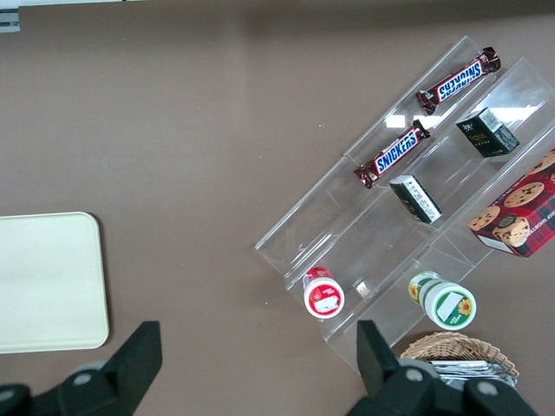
| the surface at (370,211) depth value | 24.2 inches |
| the surface at (149,58) camera distance | 23.6 inches |
| Distance (the surface at (149,58), the surface at (337,321)) | 21.2 inches |
| camera range to the surface at (479,204) | 18.1 inches |
| the surface at (57,200) to the surface at (228,72) dist | 14.9 inches |
| the surface at (57,200) z-depth | 24.1 inches |
| dist the surface at (479,204) to the surface at (370,211) | 7.4 inches |
